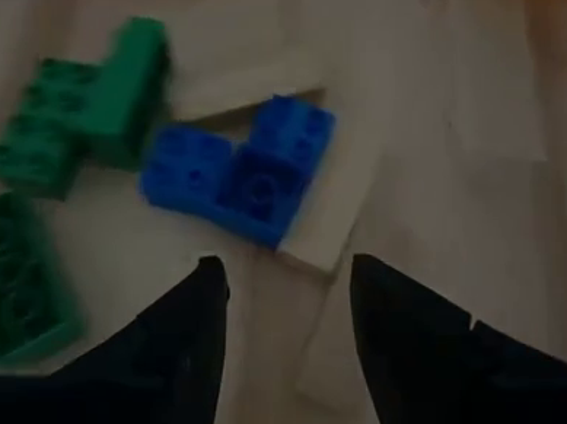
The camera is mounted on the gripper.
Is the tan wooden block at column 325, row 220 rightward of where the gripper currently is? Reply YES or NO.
YES.

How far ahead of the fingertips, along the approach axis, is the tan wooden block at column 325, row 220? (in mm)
About 84 mm.

